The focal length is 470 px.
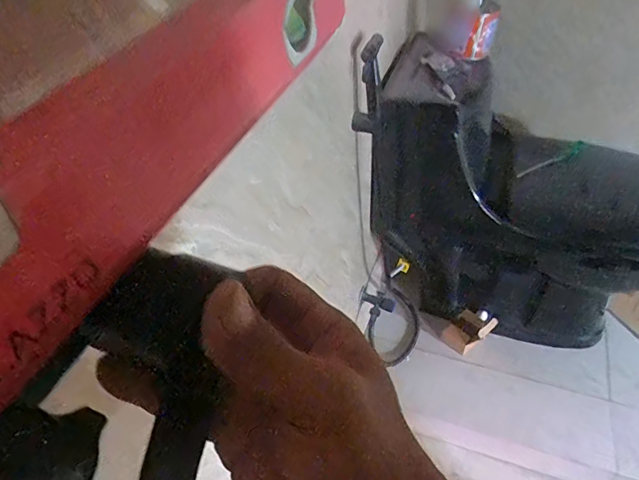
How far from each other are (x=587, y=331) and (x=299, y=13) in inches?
47.46

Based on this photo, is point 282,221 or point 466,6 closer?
point 282,221

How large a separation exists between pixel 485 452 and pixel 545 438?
0.14m

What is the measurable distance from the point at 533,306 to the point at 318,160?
2.517 feet

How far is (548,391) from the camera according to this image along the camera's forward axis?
1.12m

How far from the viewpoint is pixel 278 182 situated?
54.0 centimetres

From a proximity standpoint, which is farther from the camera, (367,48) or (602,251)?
(602,251)

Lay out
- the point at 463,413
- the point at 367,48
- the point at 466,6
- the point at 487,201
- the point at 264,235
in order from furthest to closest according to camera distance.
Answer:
the point at 463,413 → the point at 487,201 → the point at 466,6 → the point at 367,48 → the point at 264,235

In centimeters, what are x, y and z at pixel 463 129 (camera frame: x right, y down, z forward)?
(25.8, -19.7, 83.3)

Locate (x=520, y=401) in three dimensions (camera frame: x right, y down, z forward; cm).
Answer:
(48.0, 38.3, 111.2)

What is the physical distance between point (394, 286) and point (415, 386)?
0.25 metres

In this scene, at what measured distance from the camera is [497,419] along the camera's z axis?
3.533 ft

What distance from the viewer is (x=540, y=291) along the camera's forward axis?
1089 millimetres

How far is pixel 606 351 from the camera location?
3.877 ft

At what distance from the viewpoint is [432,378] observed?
1137 millimetres

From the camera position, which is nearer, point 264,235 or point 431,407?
point 264,235

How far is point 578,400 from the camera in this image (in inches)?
43.67

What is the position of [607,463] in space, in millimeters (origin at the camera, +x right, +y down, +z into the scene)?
(623, 484, 1011)

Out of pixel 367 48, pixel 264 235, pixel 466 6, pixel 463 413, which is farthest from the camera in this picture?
pixel 463 413

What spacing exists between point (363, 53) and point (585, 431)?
96.8 centimetres

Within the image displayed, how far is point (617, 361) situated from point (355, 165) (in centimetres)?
86.8

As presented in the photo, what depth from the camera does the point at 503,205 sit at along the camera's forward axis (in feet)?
3.35

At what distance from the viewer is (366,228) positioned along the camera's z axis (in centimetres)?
104.5
